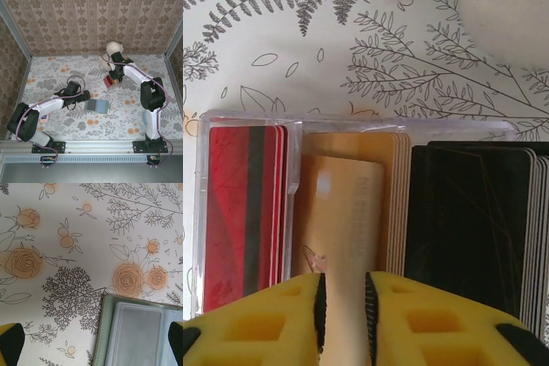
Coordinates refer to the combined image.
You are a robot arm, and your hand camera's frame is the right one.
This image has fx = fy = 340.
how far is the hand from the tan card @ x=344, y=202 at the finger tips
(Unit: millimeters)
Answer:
28
